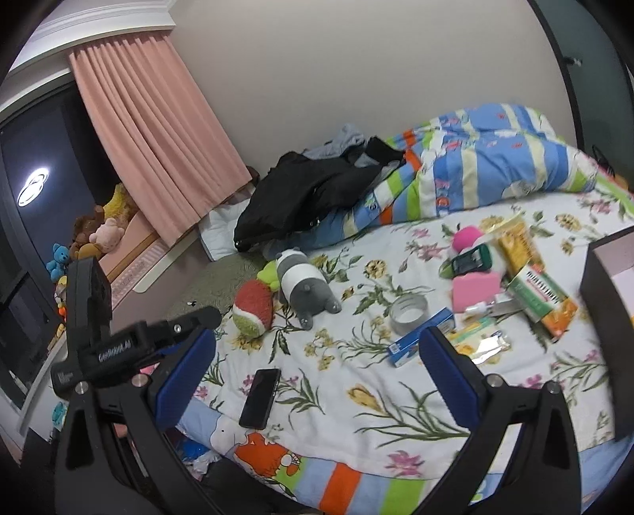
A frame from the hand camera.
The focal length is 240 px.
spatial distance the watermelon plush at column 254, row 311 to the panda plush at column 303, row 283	16.1cm
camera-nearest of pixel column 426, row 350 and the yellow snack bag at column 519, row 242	pixel column 426, row 350
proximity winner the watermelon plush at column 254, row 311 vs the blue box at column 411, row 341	the blue box
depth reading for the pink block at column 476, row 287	40.4cm
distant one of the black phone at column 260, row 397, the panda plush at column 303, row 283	the panda plush
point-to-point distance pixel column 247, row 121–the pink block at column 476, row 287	160.2cm
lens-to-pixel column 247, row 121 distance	140.0cm
